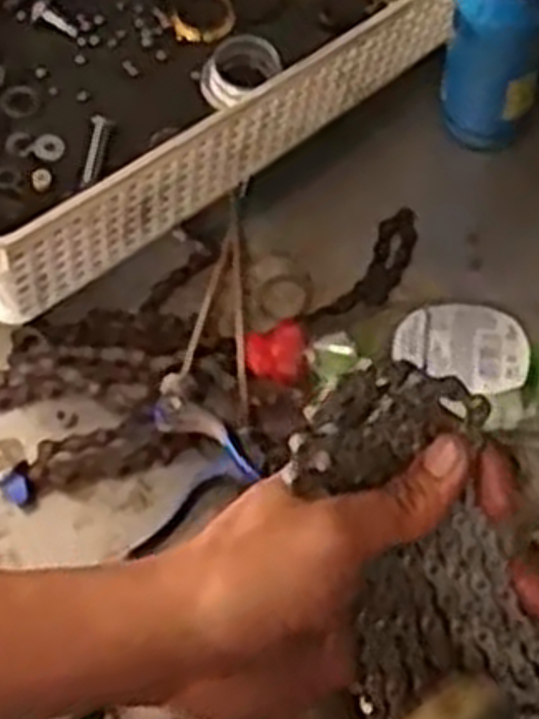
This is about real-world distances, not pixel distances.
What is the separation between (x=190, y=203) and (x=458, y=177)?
0.532 feet

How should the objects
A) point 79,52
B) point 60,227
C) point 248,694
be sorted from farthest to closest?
point 79,52, point 60,227, point 248,694

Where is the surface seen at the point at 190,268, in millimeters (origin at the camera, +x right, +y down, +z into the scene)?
(-42, -49, 676)

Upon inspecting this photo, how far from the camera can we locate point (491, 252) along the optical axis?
668 mm

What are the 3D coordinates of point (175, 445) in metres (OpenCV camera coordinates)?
(-0.046, 0.041, 0.628)

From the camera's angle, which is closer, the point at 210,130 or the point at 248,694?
the point at 248,694

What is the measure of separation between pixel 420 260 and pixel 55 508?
0.229m

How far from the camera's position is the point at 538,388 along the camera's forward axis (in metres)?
0.592

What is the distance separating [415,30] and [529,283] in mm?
140

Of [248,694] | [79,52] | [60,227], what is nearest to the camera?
[248,694]

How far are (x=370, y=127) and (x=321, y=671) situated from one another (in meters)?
0.318

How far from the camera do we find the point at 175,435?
626mm

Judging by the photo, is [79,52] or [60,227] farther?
[79,52]

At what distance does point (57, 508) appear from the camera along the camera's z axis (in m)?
0.625

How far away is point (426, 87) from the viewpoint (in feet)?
2.265

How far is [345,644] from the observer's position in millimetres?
486

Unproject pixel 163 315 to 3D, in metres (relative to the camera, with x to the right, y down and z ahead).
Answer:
(-0.054, -0.023, 0.657)

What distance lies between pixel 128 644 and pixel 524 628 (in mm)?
153

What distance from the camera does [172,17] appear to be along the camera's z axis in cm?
66.7

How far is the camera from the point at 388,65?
637 millimetres

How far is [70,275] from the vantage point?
1.915 feet

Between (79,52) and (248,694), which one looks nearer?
(248,694)
